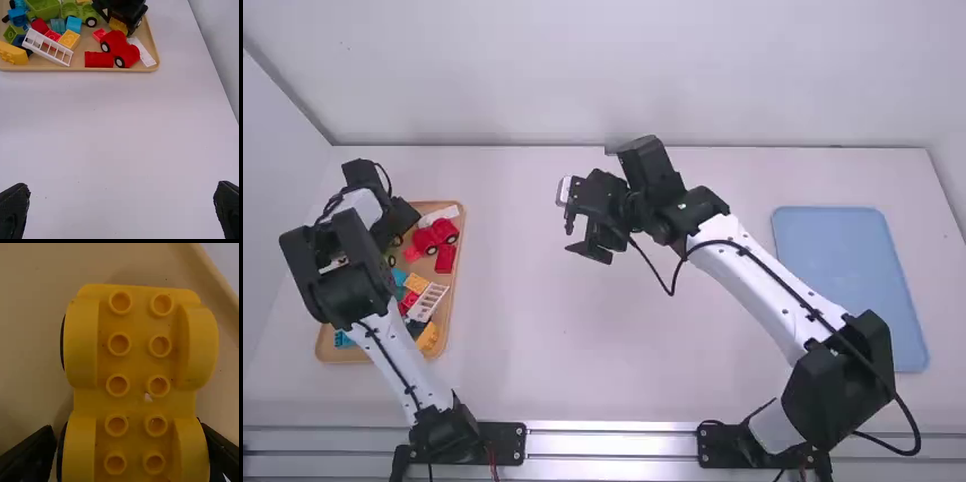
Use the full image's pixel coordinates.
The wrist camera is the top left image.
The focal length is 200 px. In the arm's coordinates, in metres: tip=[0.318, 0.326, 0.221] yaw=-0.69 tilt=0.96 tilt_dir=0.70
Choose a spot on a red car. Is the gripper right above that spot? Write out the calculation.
Red car: at (120, 49)
Going straight down, the gripper lands at: (87, 214)
Gap right in the picture ≈ 0.048 m
Gap up in the picture ≈ 0.342 m
Picture right, in the arm's axes = (cos(yaw), sin(yaw)) = (cos(-0.69), sin(-0.69)) = (0.771, -0.637)
Picture up, in the arm's axes = (-sin(yaw), cos(yaw)) = (0.637, 0.771)
Move = gap right · picture right + gap up · picture up = 0.048 · (0.771, -0.637) + 0.342 · (0.637, 0.771) = (0.255, 0.233) m
Goal = tip + move = (0.318, 0.326) + (0.255, 0.233) = (0.573, 0.559) m
Distance to move = √(0.255² + 0.233²) = 0.345 m
Lined up (within 0.02 m)? 0.345 ≥ 0.02, so no
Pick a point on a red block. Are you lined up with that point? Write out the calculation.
Red block: at (97, 59)
Going straight down, the gripper lands at: (87, 214)
Gap right in the picture ≈ -0.002 m
Gap up in the picture ≈ 0.310 m
Picture right, in the arm's axes = (cos(yaw), sin(yaw)) = (cos(-0.69), sin(-0.69)) = (0.771, -0.637)
Picture up, in the arm's axes = (-sin(yaw), cos(yaw)) = (0.637, 0.771)
Move = gap right · picture right + gap up · picture up = -0.002 · (0.771, -0.637) + 0.310 · (0.637, 0.771) = (0.196, 0.240) m
Goal = tip + move = (0.318, 0.326) + (0.196, 0.240) = (0.514, 0.566) m
Distance to move = √(0.196² + 0.240²) = 0.310 m
Lined up (within 0.02 m)? 0.310 ≥ 0.02, so no
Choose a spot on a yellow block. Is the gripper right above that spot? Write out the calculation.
Yellow block: at (68, 39)
Going straight down, the gripper lands at: (87, 214)
Gap right in the picture ≈ -0.069 m
Gap up in the picture ≈ 0.352 m
Picture right, in the arm's axes = (cos(yaw), sin(yaw)) = (cos(-0.69), sin(-0.69)) = (0.771, -0.637)
Picture up, in the arm's axes = (-sin(yaw), cos(yaw)) = (0.637, 0.771)
Move = gap right · picture right + gap up · picture up = -0.069 · (0.771, -0.637) + 0.352 · (0.637, 0.771) = (0.171, 0.315) m
Goal = tip + move = (0.318, 0.326) + (0.171, 0.315) = (0.489, 0.641) m
Distance to move = √(0.171² + 0.315²) = 0.358 m
Lined up (within 0.02 m)? 0.358 ≥ 0.02, so no
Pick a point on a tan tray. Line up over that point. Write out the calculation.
Tan tray: at (61, 68)
Going straight down, the gripper lands at: (87, 214)
Gap right in the picture ≈ -0.075 m
Gap up in the picture ≈ 0.281 m
Picture right, in the arm's axes = (cos(yaw), sin(yaw)) = (cos(-0.69), sin(-0.69)) = (0.771, -0.637)
Picture up, in the arm's axes = (-sin(yaw), cos(yaw)) = (0.637, 0.771)
Move = gap right · picture right + gap up · picture up = -0.075 · (0.771, -0.637) + 0.281 · (0.637, 0.771) = (0.121, 0.264) m
Goal = tip + move = (0.318, 0.326) + (0.121, 0.264) = (0.439, 0.590) m
Distance to move = √(0.121² + 0.264²) = 0.290 m
Lined up to begin with (within 0.02 m)? 0.290 ≥ 0.02, so no
